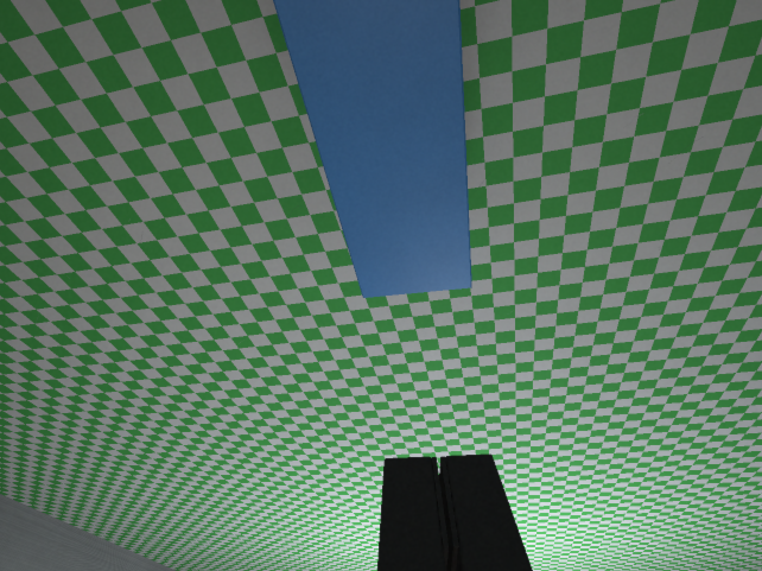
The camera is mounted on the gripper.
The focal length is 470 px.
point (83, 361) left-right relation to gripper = Left
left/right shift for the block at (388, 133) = 0.8 cm left
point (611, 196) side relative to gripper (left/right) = Right
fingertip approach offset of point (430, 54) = 8.5 cm
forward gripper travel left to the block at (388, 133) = 9.1 cm
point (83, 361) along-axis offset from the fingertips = 19.4 cm
